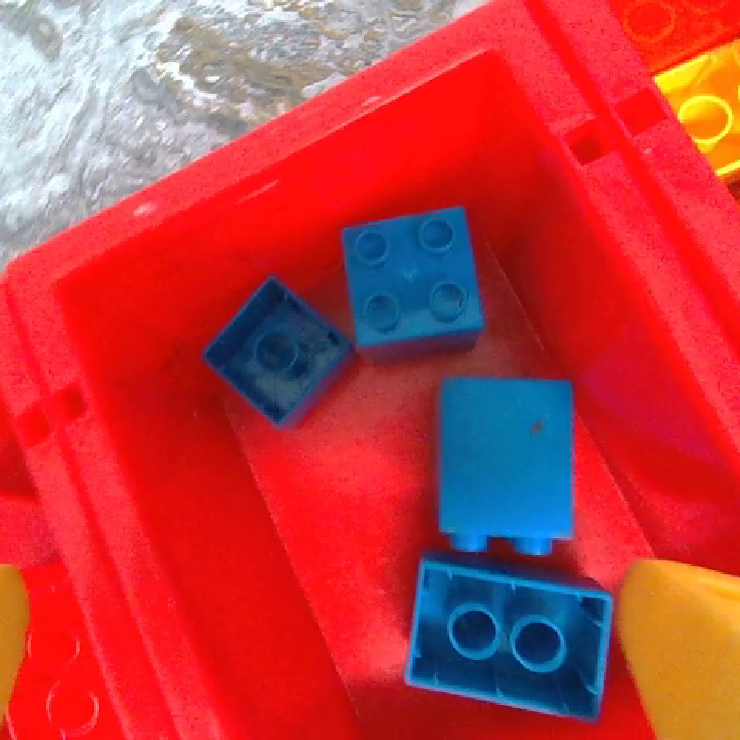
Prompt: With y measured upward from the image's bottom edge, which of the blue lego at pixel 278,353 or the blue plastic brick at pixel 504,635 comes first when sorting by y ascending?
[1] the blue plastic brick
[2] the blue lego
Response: 1

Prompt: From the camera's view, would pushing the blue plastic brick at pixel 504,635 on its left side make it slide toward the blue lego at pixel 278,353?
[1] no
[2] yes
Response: 1

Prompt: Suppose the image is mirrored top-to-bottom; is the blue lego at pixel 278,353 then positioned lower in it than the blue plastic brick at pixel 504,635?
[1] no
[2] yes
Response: 2

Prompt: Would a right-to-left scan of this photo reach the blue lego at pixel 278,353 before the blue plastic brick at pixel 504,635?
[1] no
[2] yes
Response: 1

